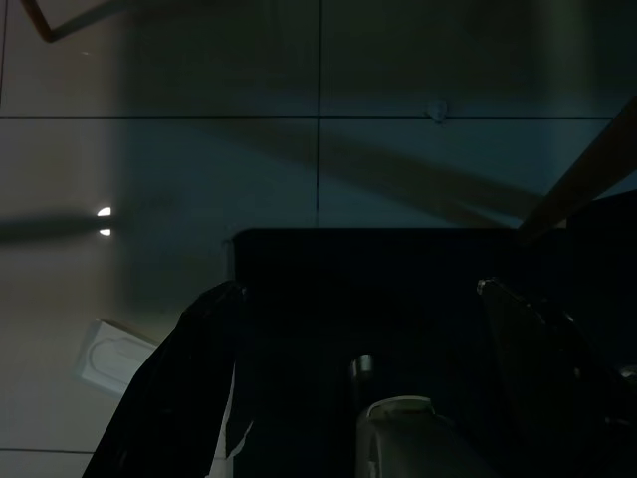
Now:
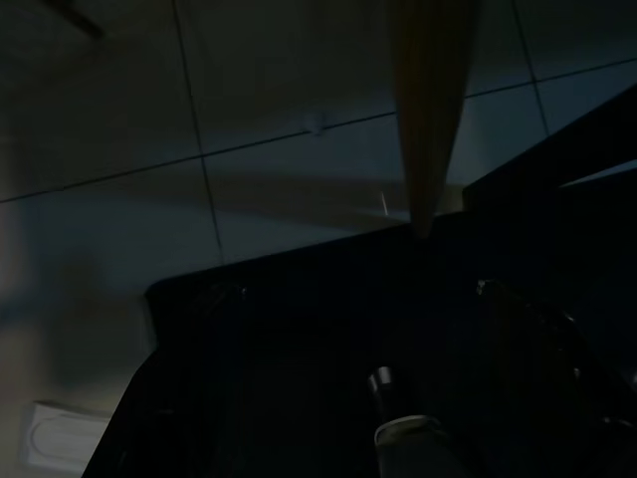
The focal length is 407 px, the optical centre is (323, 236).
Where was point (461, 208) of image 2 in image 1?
[565, 225]
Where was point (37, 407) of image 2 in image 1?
[102, 325]
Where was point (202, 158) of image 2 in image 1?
[318, 119]
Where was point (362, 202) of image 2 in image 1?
[468, 199]
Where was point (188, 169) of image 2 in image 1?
[302, 126]
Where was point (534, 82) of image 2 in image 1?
out of view
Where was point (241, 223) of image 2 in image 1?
[343, 191]
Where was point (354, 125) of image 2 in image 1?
[477, 122]
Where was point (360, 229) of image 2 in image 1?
[461, 225]
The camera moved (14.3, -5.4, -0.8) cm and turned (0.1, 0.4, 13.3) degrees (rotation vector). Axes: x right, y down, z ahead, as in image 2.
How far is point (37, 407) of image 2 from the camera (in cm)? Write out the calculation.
Match in image 1: (102, 325)
Lens distortion: small
With the camera's turn undone = (102, 325) rotated by (-0.1, -0.4, -13.3) degrees = (125, 375)
Disparity in x = 125 - 37 = 88 px
Pixels from centre = 125 - 323 = -198 px
Depth = (focal length * move right - pixels from centre * move ahead) / disparity = (407 * 14.3 - (-198) * (-0.8)) / 88 = (5820.1 - 158.4) / 88 = 5661.7 / 88 = 64.3 cm
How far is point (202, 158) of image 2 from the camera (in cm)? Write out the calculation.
Match in image 1: (318, 119)
Lens distortion: small
With the camera's turn undone = (318, 119) rotated by (-0.1, -0.4, -13.3) degrees = (288, 124)
Disparity in x = 288 - 202 = 86 px
Pixels from centre = 288 - 323 = -35 px
Depth = (focal length * move right - pixels from centre * move ahead) / disparity = (407 * 14.3 - (-35) * (-0.8)) / 86 = (5820.1 - 28) / 86 = 5792.1 / 86 = 67.4 cm
